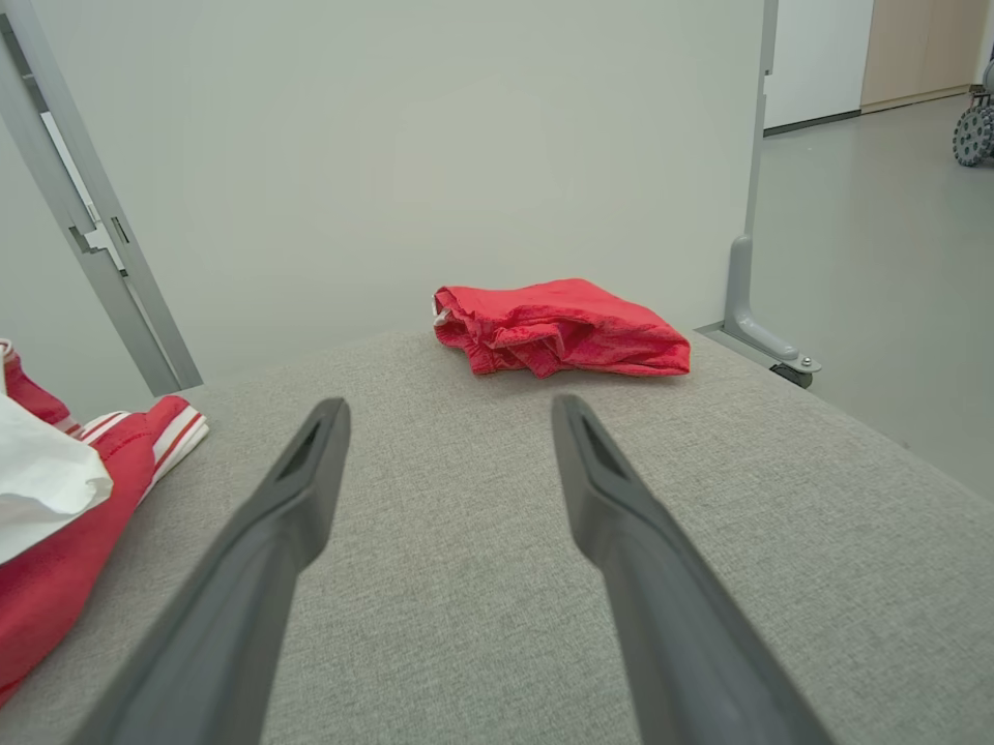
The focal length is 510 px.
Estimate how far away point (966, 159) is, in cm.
170.1
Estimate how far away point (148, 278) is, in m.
0.706
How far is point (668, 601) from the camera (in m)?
0.064
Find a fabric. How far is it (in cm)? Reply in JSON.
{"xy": [549, 327], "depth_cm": 33.6}
